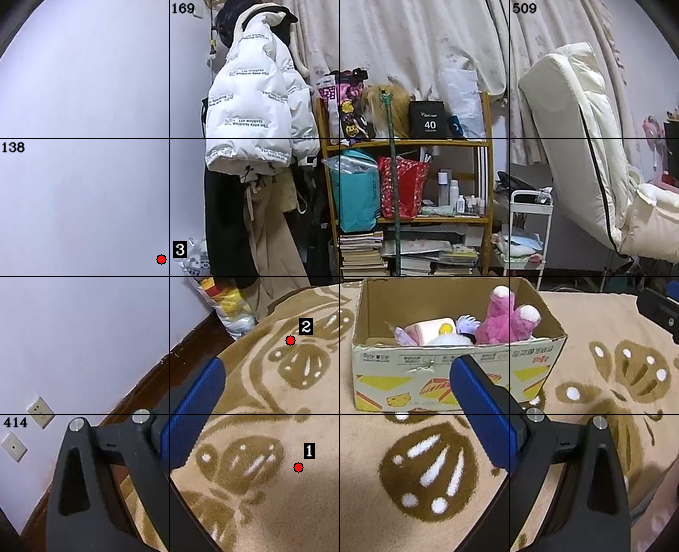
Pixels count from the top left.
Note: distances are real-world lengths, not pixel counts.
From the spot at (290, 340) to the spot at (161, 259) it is 0.82 meters.
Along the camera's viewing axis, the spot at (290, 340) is 0.47 meters out.
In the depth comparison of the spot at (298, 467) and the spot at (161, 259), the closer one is the spot at (298, 467).
